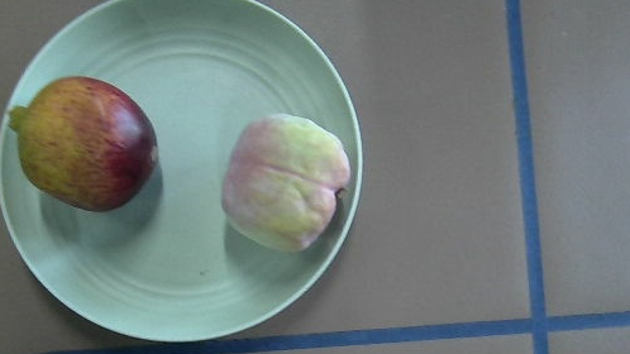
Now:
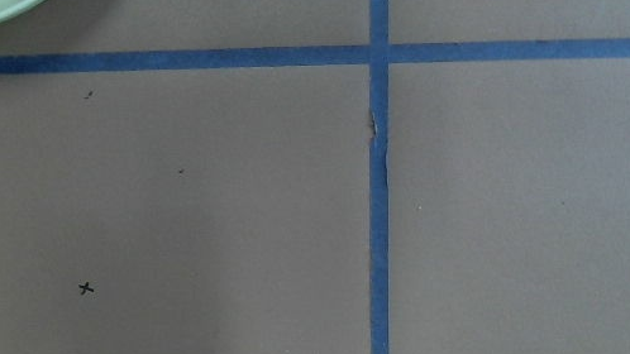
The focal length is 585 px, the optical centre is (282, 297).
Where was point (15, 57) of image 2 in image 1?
[241, 340]
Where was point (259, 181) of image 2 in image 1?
out of view
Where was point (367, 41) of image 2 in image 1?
[529, 315]
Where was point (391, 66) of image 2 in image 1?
[550, 334]
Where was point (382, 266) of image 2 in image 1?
out of view
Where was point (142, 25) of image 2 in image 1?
[345, 310]
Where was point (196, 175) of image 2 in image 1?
out of view
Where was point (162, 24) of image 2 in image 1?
[361, 309]
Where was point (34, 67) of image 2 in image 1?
[257, 347]
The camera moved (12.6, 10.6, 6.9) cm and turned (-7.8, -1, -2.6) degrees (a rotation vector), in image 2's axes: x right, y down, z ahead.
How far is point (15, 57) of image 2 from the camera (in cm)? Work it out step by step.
Match in image 1: (241, 340)
Lens distortion: small
With the camera's turn undone = (241, 340) rotated by (7.8, 1, 2.6) degrees = (251, 259)
Parallax in x = 251 − 15 = 236 px
Pixels from centre = 251 − 282 = -31 px
Depth = (focal length × move right − pixels from centre × move ahead) ÷ parallax = (585 × 12.6 − (-31) × 6.9) ÷ 236 = (7371 − (-213.9)) ÷ 236 = 7584.9 ÷ 236 = 32.1 cm
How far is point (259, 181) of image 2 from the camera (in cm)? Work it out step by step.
Match in image 1: out of view, so can't triangulate
Depth by eye ≈ 32.6 cm
